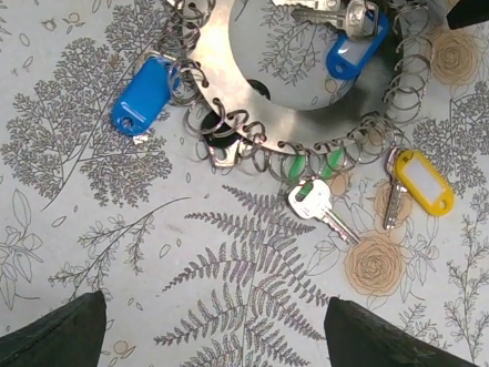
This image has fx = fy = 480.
Question: Splitting the picture with one vertical line so the green-headed key located at <313, 199> and the yellow tag located at <424, 182> land on different sides, which side gets the green-headed key located at <313, 199>: left or right?
Answer: left

Question: If something is placed just left of the yellow tag located at <424, 182> in the picture, is it on the side of the yellow tag located at <424, 182> that faces the green-headed key located at <313, 199>?
Answer: yes

